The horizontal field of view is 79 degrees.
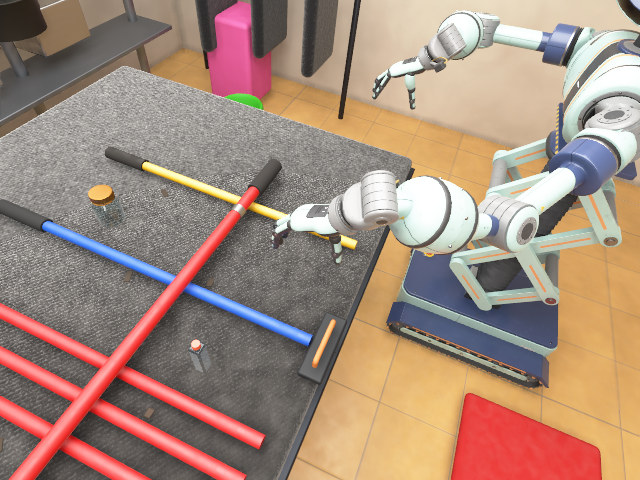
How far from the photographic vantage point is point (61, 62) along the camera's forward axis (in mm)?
1787

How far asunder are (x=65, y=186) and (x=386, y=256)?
1.382 m

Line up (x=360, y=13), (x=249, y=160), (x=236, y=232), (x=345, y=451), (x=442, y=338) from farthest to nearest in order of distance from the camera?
(x=360, y=13)
(x=442, y=338)
(x=345, y=451)
(x=249, y=160)
(x=236, y=232)

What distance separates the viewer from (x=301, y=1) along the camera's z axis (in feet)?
8.345

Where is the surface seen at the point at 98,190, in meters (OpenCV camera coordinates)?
(-0.549, -0.123, 0.968)

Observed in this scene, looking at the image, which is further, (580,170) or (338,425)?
(338,425)

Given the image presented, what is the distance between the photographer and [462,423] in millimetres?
1446

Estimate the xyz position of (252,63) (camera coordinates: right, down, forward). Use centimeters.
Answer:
(-42.6, -111.4, 246.5)

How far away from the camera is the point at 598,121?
81.4 cm

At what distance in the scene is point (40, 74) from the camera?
1710 mm

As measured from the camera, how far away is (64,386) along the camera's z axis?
736mm

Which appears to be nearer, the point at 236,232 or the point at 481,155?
the point at 236,232

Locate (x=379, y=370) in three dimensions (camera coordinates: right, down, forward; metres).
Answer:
(0.241, 0.529, 1.584)

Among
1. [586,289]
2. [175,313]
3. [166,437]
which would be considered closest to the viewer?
[166,437]

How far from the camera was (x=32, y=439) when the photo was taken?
0.699 meters

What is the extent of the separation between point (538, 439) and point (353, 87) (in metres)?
2.366

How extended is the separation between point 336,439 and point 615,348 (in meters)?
1.327

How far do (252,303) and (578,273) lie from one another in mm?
1845

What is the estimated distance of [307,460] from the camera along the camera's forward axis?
4.444 feet

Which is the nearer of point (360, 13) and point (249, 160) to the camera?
point (249, 160)

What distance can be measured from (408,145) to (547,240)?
1.499 meters

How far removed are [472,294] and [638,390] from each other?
861mm

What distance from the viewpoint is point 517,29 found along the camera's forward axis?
3.878 ft
